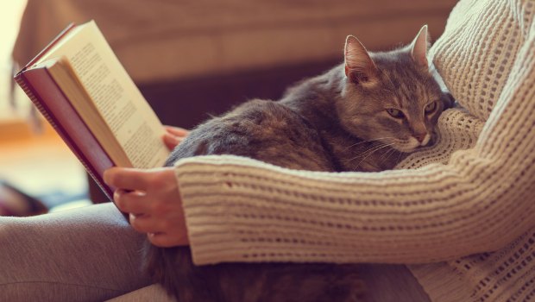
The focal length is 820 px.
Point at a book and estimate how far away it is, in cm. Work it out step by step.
Location: (94, 103)
Edges: (49, 45), (142, 167)
Size in the image = √((142 - 49)² + (167 - 45)²) = 153 px
Actual size ≈ 18.0 cm
Depth = focal length · actual size / size in the image = 820 · 18.0 / 153 = 96.5 cm
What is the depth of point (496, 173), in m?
0.830
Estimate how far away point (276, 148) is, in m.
0.948
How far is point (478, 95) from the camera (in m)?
0.909
